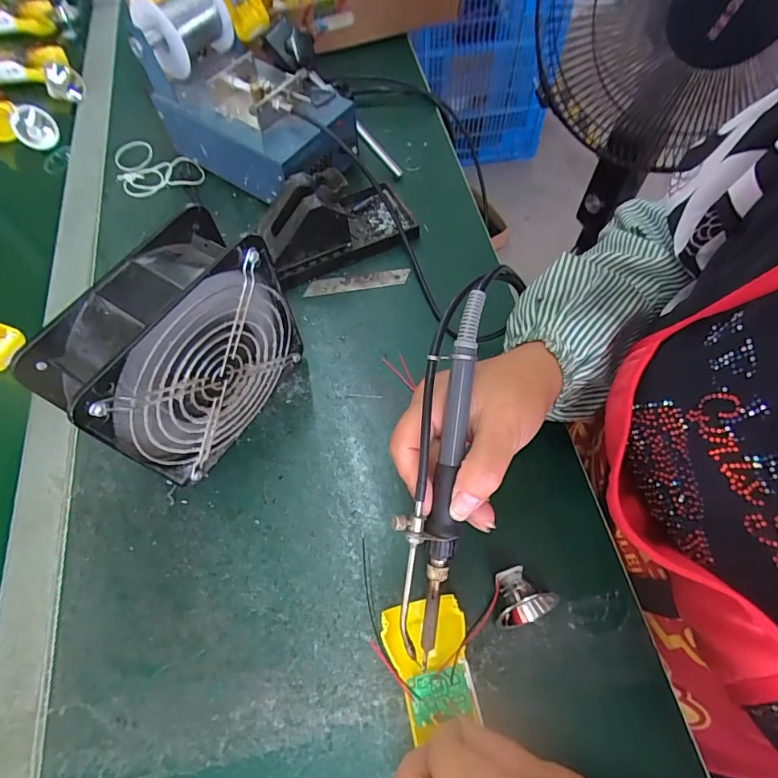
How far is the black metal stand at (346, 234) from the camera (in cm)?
43.6
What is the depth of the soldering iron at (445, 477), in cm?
24.4
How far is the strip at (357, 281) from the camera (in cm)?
44.3
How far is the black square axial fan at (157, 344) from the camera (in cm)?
31.9
